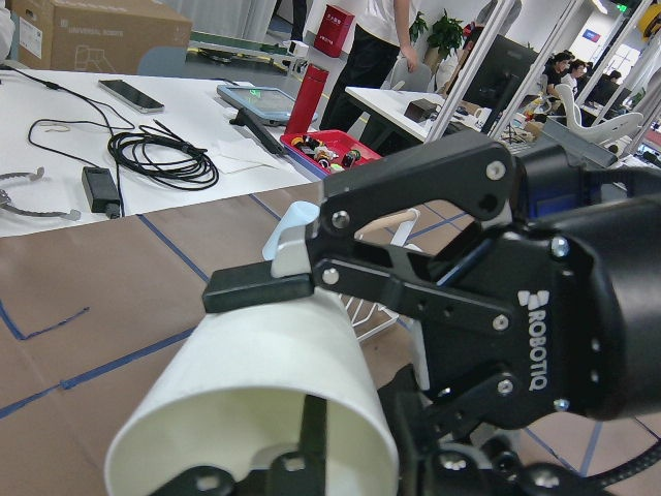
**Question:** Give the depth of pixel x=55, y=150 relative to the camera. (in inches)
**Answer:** I'd say 36.5 in.

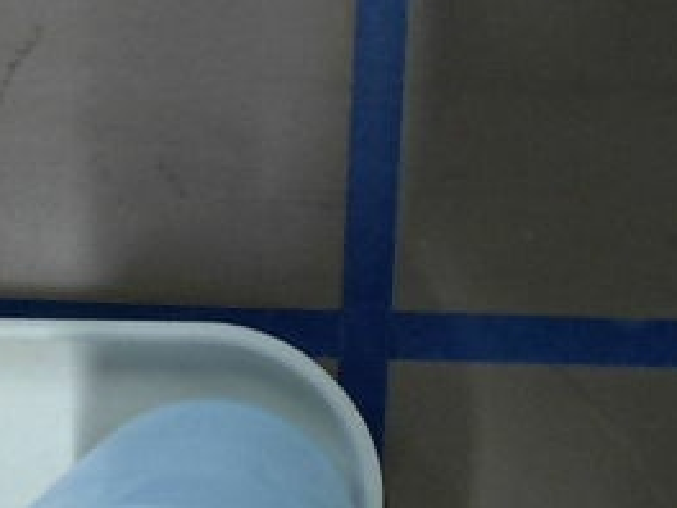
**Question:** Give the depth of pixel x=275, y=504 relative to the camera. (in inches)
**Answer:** I'd say 7.0 in.

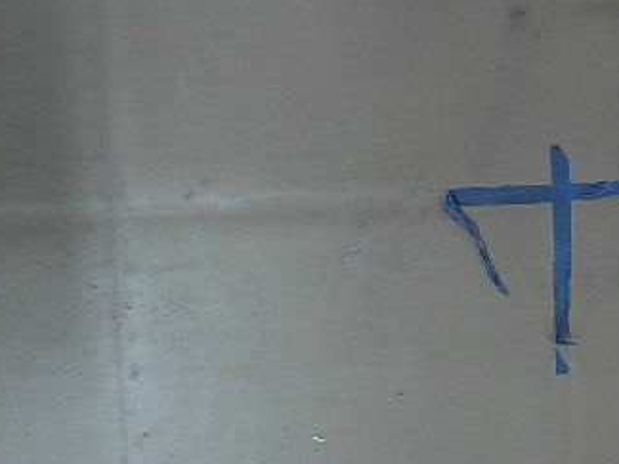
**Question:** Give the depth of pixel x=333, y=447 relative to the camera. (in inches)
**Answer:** I'd say 20.0 in.

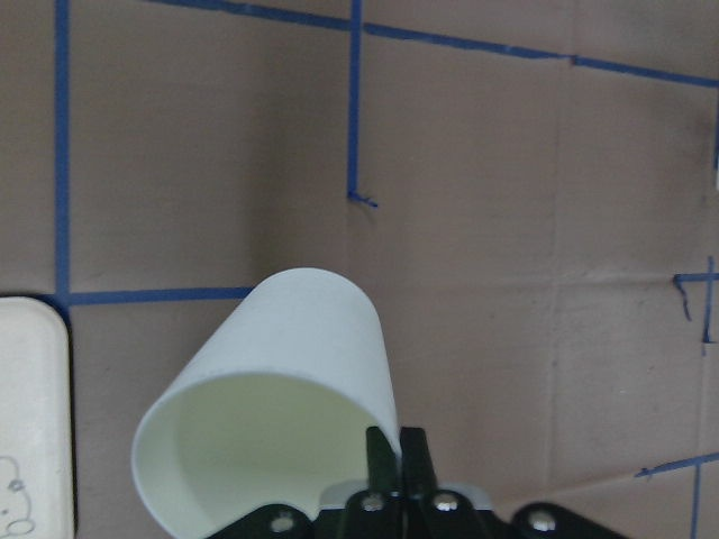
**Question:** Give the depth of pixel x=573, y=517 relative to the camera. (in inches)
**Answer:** I'd say 4.2 in.

